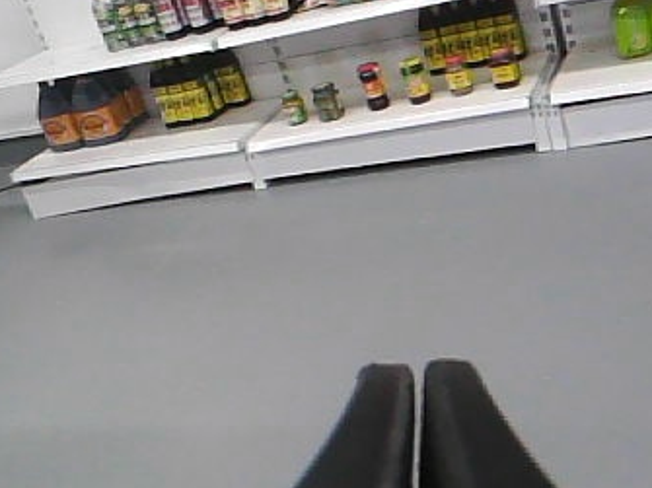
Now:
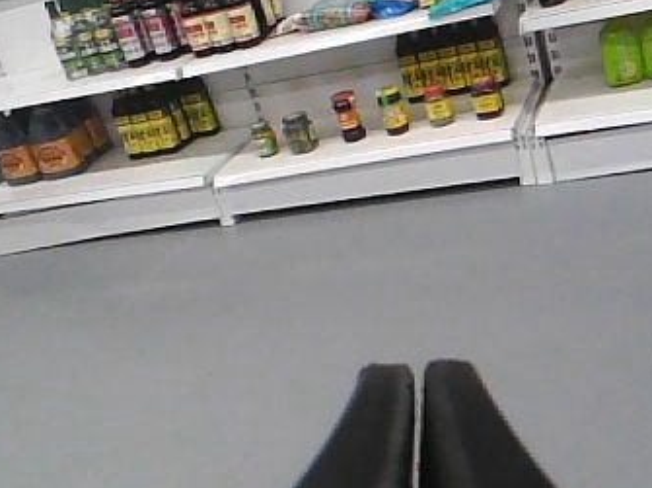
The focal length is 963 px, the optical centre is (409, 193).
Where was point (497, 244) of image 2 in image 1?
[513, 203]
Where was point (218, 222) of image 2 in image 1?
[251, 186]
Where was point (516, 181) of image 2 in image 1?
[532, 147]
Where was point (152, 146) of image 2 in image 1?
[188, 115]
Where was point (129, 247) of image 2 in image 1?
[167, 210]
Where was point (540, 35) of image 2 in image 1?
[554, 10]
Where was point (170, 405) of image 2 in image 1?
[213, 347]
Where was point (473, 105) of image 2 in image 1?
[492, 76]
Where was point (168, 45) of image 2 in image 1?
[203, 19]
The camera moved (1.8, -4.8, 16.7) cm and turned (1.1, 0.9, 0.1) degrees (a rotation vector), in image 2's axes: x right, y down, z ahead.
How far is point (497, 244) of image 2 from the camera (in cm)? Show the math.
Match in image 1: (513, 203)
Lens distortion: small
Corrected for the turn = (513, 203) rotated by (-1.1, -0.9, -0.1) degrees = (498, 221)
Shift in y = 221 - 244 = -23 px
Pixels from centre = 221 - 193 = 28 px
Depth = (focal length × move down - pixels from centre × move ahead) / shift = (963 × (-4.8) - 28 × 16.7) / (-23) = (-4622.4 - 467.6) / (-23) = -5090 / (-23) = 221.3 cm
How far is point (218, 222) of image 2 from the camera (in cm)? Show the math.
Match in image 1: (251, 186)
Lens distortion: small
Corrected for the turn = (251, 186) rotated by (-1.1, -0.9, -0.1) degrees = (235, 205)
Shift in x = 235 - 218 = 17 px
Pixels from centre = 235 - 409 = -174 px
Depth = (focal length × move right - pixels from centre × move ahead) / shift = (963 × 1.8 - (-174) × 16.7) / 17 = (1733.4 - (-2905.8)) / 17 = 4639.2 / 17 = 272.9 cm
